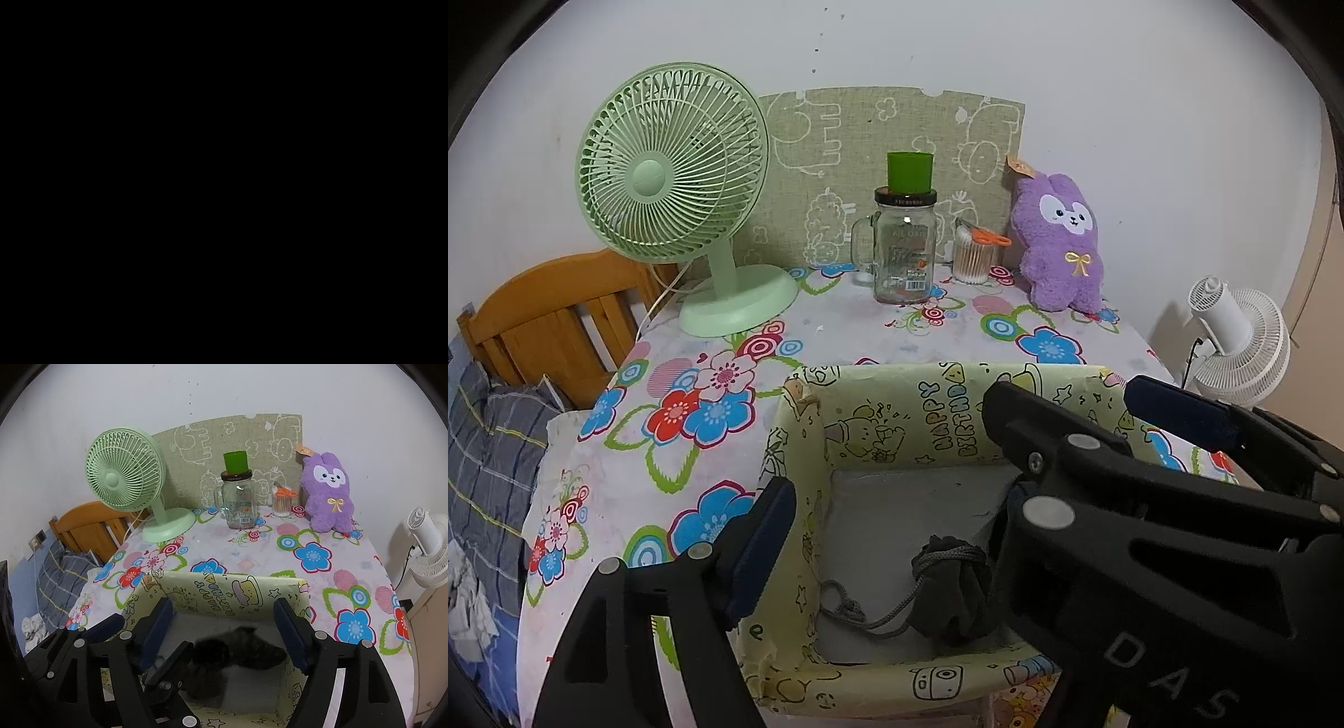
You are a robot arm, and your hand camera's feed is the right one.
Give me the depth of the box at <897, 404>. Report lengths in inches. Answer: ~7.5 in
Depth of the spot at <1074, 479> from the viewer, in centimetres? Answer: ~6.6 cm
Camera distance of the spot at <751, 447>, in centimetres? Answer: ~26.1 cm
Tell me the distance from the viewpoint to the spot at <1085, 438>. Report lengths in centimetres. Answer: ~6.9 cm
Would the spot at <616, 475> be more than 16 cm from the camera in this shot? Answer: Yes
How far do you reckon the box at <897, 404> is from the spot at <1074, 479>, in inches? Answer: ~5.2 in
